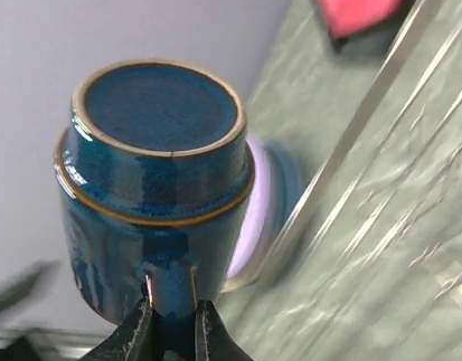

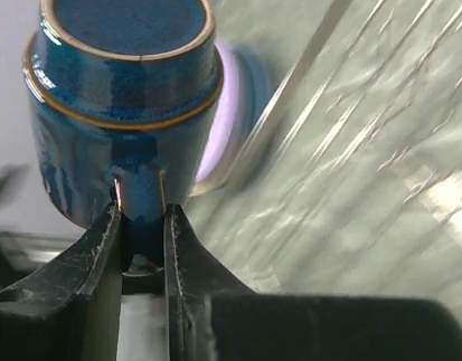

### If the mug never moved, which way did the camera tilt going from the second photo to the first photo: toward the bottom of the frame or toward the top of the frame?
Toward the top of the frame

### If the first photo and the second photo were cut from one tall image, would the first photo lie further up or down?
Up

